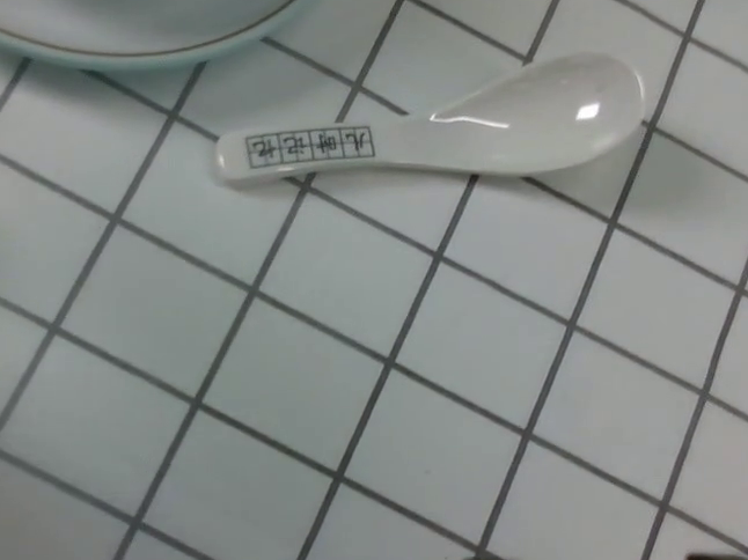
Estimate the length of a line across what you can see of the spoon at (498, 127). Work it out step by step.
Real size ≈ 11.8 cm
Opposite edges: (273, 179), (643, 94)
Apparent size = sqrt((643 - 273)^2 + (179 - 94)^2) = 380 px
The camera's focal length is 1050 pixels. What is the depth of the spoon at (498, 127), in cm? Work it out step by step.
Distance from the camera = focal length * real size / apparent size = 1050 * 11.8 / 380 = 32.6 cm
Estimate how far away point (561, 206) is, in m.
0.350
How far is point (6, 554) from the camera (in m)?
0.295
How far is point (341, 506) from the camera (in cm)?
31.4
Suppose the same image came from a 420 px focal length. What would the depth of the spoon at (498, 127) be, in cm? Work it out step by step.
Distance from the camera = focal length * real size / apparent size = 420 * 11.8 / 380 = 13.0 cm
